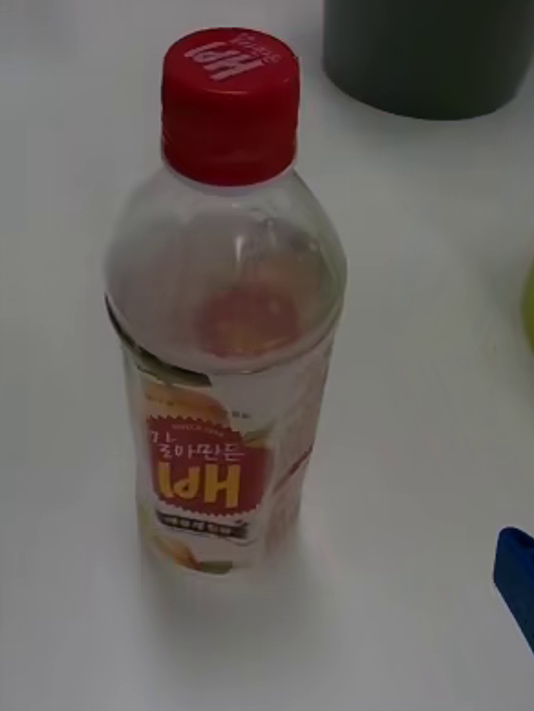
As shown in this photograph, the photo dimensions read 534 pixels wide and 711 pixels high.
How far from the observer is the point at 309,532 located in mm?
310

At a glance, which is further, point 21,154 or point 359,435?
point 21,154

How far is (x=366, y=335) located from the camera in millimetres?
387

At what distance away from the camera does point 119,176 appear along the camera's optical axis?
18.17 inches

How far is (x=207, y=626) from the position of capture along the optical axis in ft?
0.921

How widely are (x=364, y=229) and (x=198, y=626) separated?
259 millimetres

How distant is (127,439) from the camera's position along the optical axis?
13.14 inches

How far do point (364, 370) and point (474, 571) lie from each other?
4.42 inches

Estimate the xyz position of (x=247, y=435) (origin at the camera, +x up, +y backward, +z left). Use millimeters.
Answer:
(-23, -208, 6)

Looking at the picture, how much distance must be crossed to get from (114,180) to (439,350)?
23.1 centimetres

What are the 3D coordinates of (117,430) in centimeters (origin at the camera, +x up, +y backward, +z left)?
(-3.5, -33.6, 7.0)

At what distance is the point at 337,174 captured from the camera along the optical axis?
0.478 meters

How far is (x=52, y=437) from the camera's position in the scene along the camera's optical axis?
33.1 centimetres

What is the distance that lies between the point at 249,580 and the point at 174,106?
0.670ft

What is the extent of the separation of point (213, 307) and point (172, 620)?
159 millimetres

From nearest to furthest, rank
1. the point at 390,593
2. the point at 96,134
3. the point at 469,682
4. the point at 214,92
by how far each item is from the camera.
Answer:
1. the point at 214,92
2. the point at 469,682
3. the point at 390,593
4. the point at 96,134

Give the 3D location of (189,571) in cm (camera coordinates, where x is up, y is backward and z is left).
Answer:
(-8.9, -29.5, 3.2)

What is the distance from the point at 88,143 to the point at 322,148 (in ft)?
0.524

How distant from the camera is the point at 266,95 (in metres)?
0.148

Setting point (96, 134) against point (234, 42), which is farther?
point (96, 134)

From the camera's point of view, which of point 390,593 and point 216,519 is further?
point 390,593

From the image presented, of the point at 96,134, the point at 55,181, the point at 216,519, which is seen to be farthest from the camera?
the point at 96,134

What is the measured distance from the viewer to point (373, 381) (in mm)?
367
